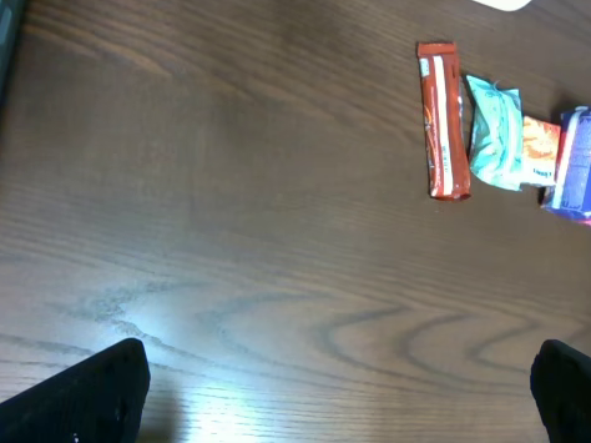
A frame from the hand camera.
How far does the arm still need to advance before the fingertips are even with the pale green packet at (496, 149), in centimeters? I'd say 37.1 cm.
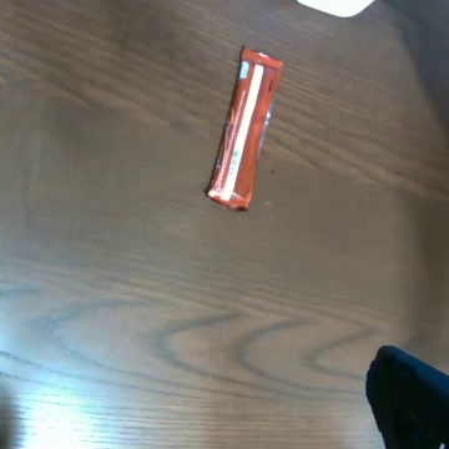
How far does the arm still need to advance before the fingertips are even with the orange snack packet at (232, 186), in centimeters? I'd say 34.6 cm.
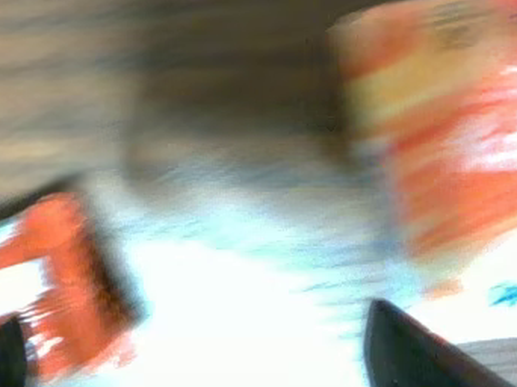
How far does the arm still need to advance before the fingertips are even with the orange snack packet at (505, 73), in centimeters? I'd say 1.8 cm.
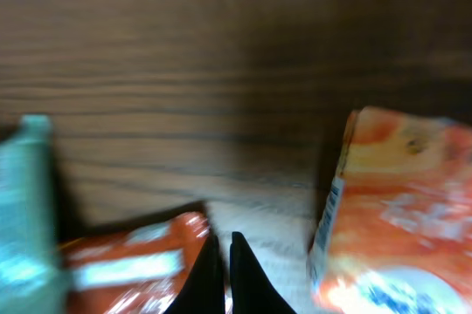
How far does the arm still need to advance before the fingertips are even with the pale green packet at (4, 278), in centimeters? I'd say 1.7 cm.
